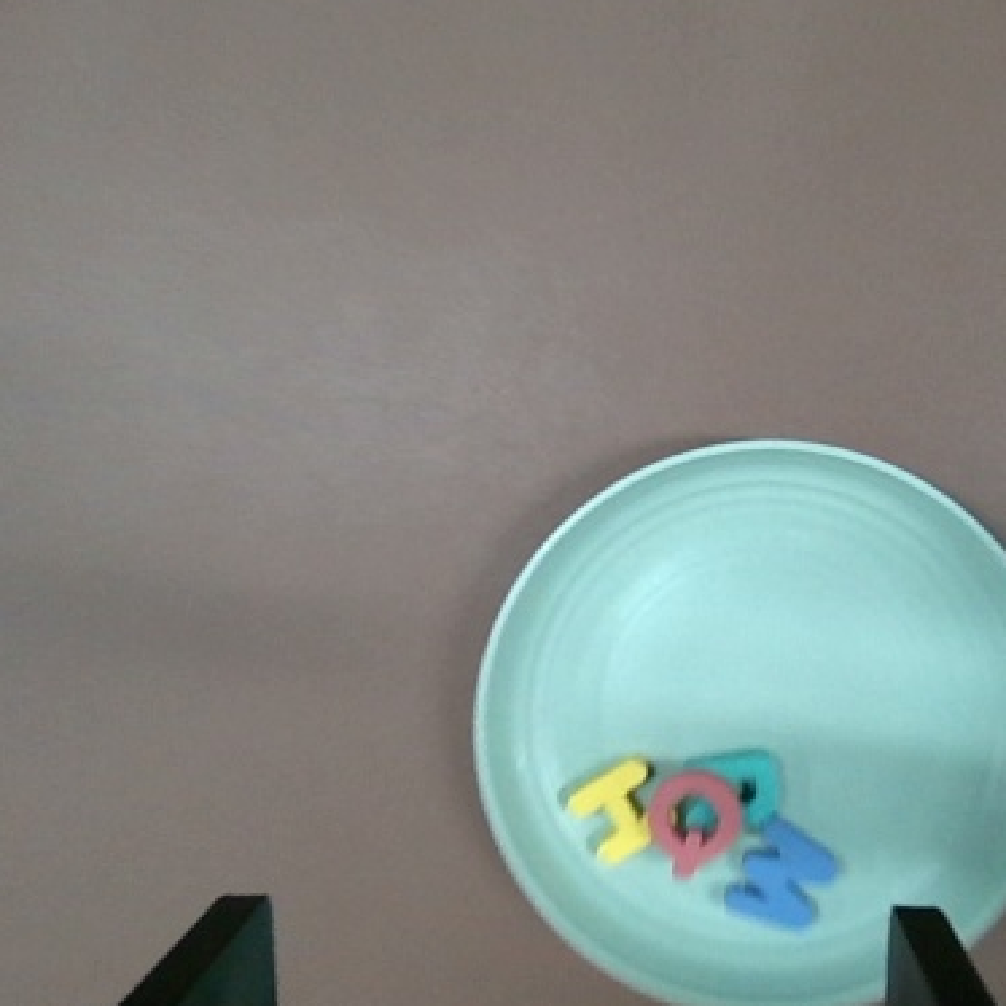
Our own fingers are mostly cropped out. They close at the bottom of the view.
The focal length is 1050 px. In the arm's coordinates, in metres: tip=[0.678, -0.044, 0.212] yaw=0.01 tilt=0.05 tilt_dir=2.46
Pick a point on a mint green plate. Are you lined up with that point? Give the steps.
Mint green plate: pixel (797, 603)
Going straight down, the gripper lands at: (643, 702)
Error right in the picture ≈ 0.055 m
Error up in the picture ≈ 0.034 m
Picture right, in the arm's axes = (cos(yaw), sin(yaw)) = (cos(0.01), sin(0.01)) = (1.000, 0.010)
Picture up, in the arm's axes = (-sin(yaw), cos(yaw)) = (-0.010, 1.000)
Move = error right × picture right + error up × picture up = 0.055 × (1.000, 0.010) + 0.034 × (-0.010, 1.000) = (0.055, 0.035) m
Target = tip + move = (0.678, -0.044) + (0.055, 0.035) = (0.733, -0.009) m
Length of the move = √(0.055² + 0.035²) = 0.065 m
Lined up (within 0.02 m)? 0.065 ≥ 0.02, so no
